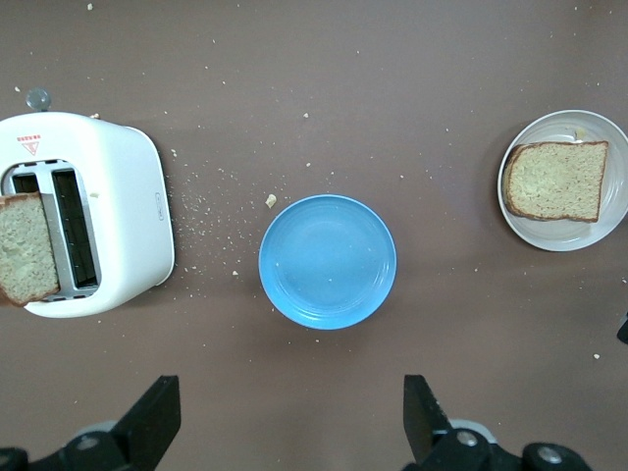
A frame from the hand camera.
(1) The toaster at (94, 169) lands on which side, left or right, if the image is flipped side-to-side?
Solution: right
(2) Would the toaster at (94, 169) survive a crop that discards everything to the right of the gripper?
Solution: yes
